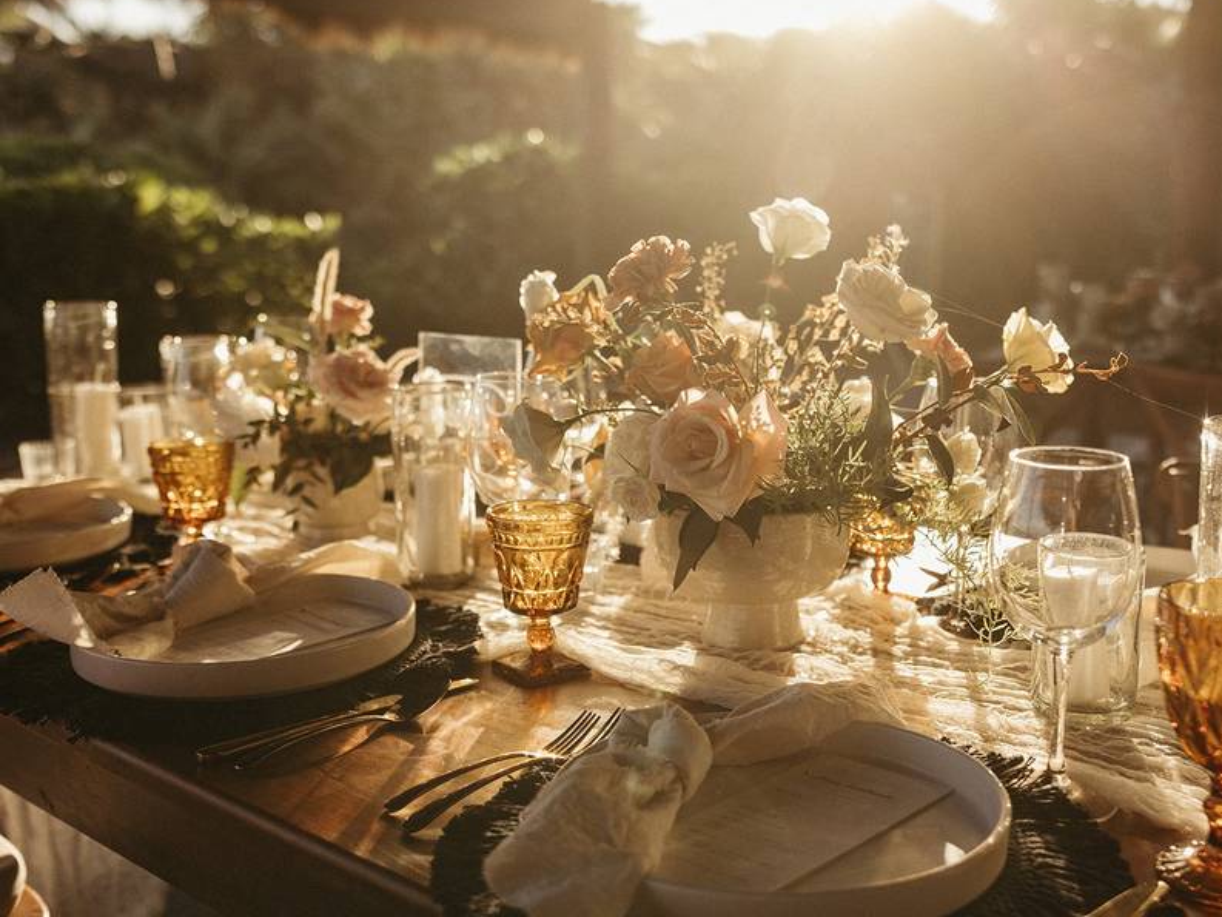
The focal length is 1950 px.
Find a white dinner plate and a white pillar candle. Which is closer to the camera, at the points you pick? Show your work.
White dinner plate: at (270, 643), depth: about 150.3 cm
White pillar candle: at (438, 518), depth: about 172.7 cm
Comparison: 150.3 < 172.7
Closer: white dinner plate
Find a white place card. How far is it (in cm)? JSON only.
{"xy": [791, 823], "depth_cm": 117.9}
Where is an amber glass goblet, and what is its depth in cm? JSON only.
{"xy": [540, 580], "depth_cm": 147.2}
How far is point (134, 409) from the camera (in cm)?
222.8
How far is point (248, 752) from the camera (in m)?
1.315
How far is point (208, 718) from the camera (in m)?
1.369
